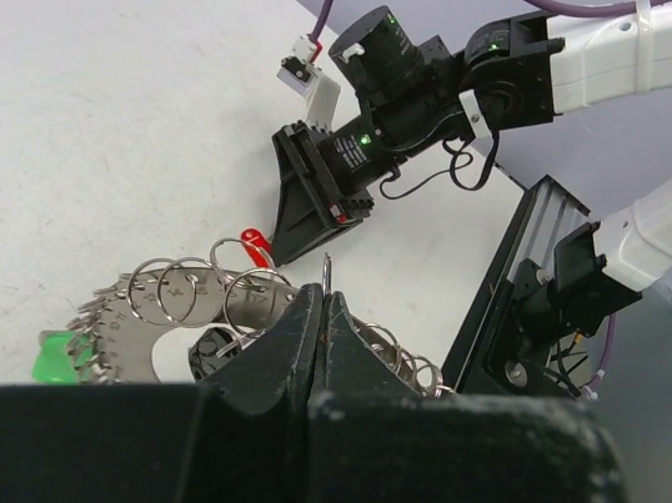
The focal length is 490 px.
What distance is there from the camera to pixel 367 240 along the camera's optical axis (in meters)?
0.556

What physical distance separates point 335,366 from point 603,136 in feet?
2.507

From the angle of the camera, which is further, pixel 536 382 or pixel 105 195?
pixel 536 382

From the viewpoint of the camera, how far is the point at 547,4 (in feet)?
1.101

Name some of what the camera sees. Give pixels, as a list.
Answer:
- keyring (179, 300)
- green-headed key (54, 357)

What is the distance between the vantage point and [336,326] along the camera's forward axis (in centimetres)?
11.0

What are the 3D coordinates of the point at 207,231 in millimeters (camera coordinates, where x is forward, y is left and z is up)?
(471, 122, 19)

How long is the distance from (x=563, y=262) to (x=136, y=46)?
0.530m

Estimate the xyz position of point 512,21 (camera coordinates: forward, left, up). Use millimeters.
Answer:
(353, -129, 168)

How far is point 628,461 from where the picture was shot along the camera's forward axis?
0.555 m

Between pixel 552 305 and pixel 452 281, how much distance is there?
0.113 metres

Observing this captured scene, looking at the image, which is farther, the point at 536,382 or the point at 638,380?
the point at 638,380

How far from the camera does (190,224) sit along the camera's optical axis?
1.532 ft

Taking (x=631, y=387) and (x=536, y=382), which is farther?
(x=631, y=387)

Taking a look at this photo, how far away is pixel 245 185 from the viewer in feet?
1.708

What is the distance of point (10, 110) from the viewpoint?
0.446m

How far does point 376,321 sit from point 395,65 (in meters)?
0.254

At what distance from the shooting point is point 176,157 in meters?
0.500
